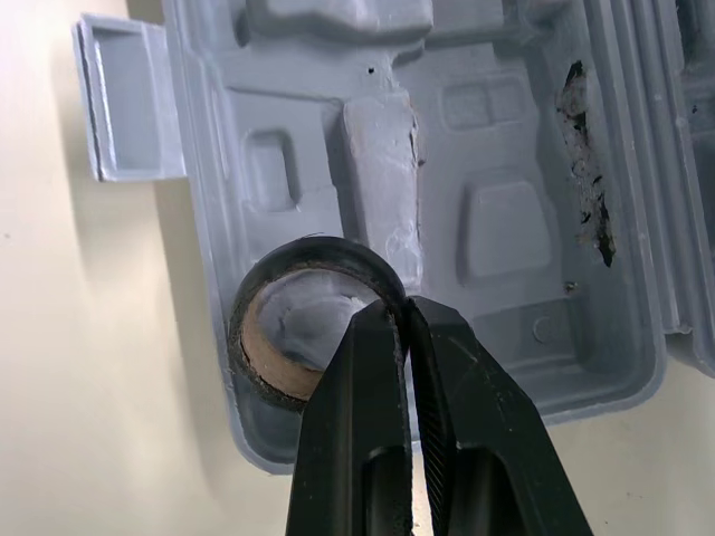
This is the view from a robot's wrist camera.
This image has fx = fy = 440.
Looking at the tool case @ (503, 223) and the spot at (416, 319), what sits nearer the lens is the spot at (416, 319).
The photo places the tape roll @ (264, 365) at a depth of 10 cm.
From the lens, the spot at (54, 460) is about 13 cm away.
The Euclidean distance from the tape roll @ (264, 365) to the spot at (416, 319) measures 4 cm.
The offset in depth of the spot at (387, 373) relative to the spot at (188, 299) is -6 cm.
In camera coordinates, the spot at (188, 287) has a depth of 13 cm.
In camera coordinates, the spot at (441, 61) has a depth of 13 cm.
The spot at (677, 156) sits 12 cm from the camera.
